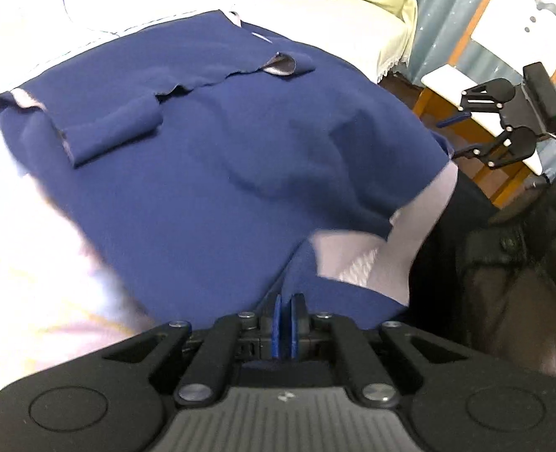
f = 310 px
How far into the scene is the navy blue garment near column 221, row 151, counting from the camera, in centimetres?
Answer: 25.5
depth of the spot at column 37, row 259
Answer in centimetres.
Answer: 16.8
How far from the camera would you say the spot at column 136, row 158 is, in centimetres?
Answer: 22.4
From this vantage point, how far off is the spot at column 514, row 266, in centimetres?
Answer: 20.4
